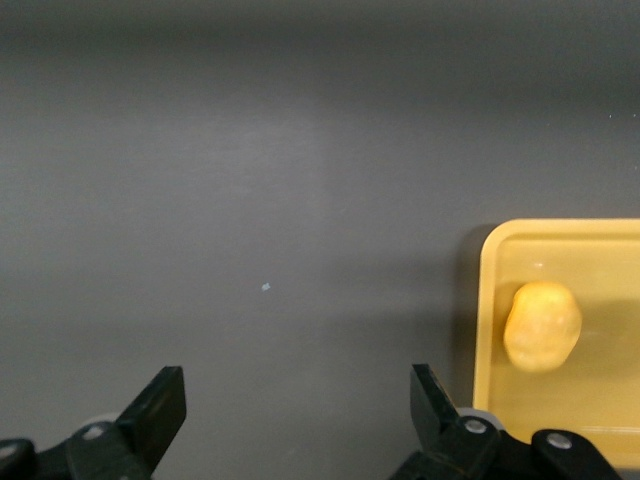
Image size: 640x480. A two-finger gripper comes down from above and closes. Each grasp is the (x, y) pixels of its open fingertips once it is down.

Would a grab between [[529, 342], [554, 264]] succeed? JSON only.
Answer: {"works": false, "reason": "finger_hits_object"}

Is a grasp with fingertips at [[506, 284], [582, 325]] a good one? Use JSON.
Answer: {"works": true}

